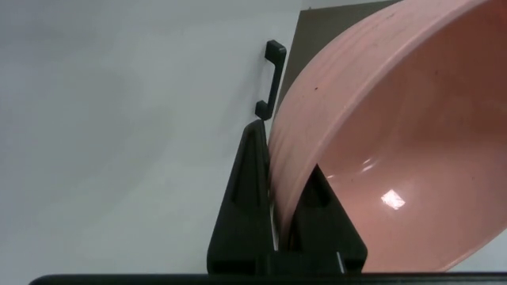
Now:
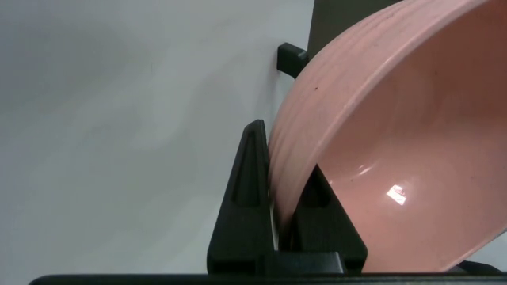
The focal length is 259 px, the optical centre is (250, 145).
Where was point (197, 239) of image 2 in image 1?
[178, 183]
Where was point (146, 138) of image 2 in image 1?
[161, 90]
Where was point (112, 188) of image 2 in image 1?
[135, 115]
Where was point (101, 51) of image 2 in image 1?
[151, 32]
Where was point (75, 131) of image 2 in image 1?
[126, 72]
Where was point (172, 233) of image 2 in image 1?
[162, 168]
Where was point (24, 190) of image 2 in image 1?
[93, 96]
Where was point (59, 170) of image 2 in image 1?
[112, 92]
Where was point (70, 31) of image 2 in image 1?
[140, 19]
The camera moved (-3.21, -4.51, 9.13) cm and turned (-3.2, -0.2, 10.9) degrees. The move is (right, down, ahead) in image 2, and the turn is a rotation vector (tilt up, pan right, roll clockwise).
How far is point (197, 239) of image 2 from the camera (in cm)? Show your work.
Same point in image 1: (178, 183)
Lens distortion: small
Without the rotation = (178, 183) rotated by (3.2, 0.2, -10.9) degrees = (187, 181)
Parallax in y = 181 - 239 = -58 px
Pixels from centre = 181 - 145 = 36 px
Depth = (focal length * move down - pixels from centre * move ahead) / parallax = (259 * (-4.51) - 36 * 9.13) / (-58) = (-1168.09 - 328.68) / (-58) = -1496.77 / (-58) = 25.8 cm
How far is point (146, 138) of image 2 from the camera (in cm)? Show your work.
Same point in image 1: (161, 90)
Lens distortion: small
Without the rotation = (161, 90) rotated by (3.2, 0.2, -10.9) degrees = (151, 93)
Parallax in y = 93 - 138 = -45 px
Pixels from centre = 93 - 145 = -52 px
Depth = (focal length * move down - pixels from centre * move ahead) / parallax = (259 * (-4.51) - (-52) * 9.13) / (-45) = (-1168.09 - (-474.76)) / (-45) = -693.33 / (-45) = 15.4 cm
